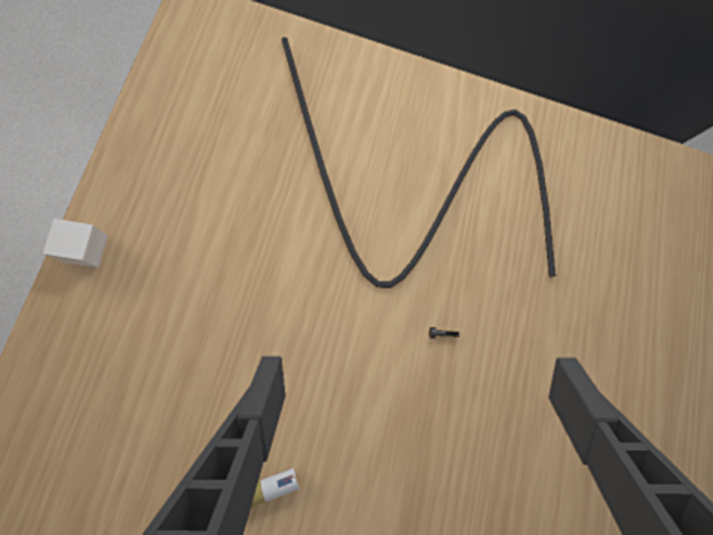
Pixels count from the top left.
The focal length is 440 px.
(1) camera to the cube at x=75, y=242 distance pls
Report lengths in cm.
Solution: In camera coordinates, the cube at x=75, y=242 has a depth of 31.0 centimetres.
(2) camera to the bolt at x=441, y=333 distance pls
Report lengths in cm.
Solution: The range from the camera to the bolt at x=441, y=333 is 34.8 centimetres.
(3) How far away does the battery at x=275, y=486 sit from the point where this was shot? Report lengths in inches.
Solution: Looking through the camera, the battery at x=275, y=486 is about 11.9 inches away.
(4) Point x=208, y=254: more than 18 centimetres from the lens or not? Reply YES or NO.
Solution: YES
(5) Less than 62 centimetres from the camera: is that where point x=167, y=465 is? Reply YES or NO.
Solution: YES
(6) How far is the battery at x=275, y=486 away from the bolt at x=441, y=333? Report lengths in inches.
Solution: The distance of the battery at x=275, y=486 from the bolt at x=441, y=333 is about 6.5 inches.
